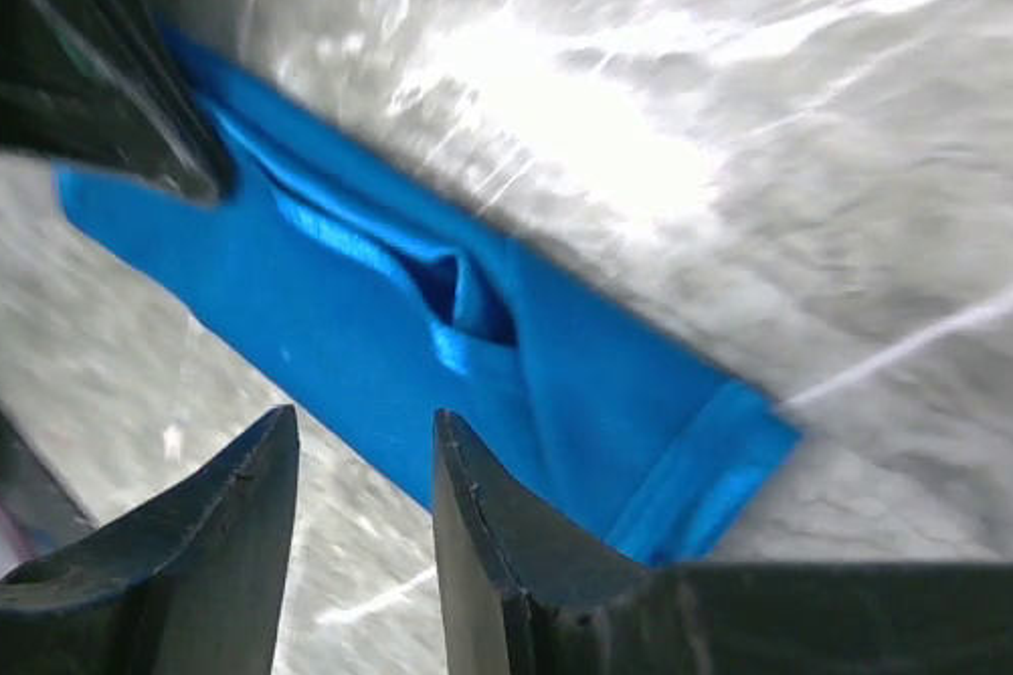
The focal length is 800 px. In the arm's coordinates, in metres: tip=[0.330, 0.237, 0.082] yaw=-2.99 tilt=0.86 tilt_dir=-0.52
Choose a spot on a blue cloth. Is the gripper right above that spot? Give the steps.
Blue cloth: at (381, 304)
Going straight down, the gripper lands at: (518, 349)
Error right in the image ~ -0.044 m
Error up in the image ~ 0.000 m
Image right, in the arm's axes = (cos(yaw), sin(yaw)) = (cos(-2.99), sin(-2.99)) = (-0.989, -0.151)
Image up, in the arm's axes = (-sin(yaw), cos(yaw)) = (0.151, -0.989)
Move = error right * image right + error up * image up = -0.044 * (-0.989, -0.151) + 0.000 * (0.151, -0.989) = (0.044, 0.007) m
Target = tip + move = (0.330, 0.237) + (0.044, 0.007) = (0.374, 0.244) m
Distance to move = sqrt(0.044**2 + 0.007**2) = 0.045 m
Lined up (within 0.02 m)? 0.045 >= 0.02, so no
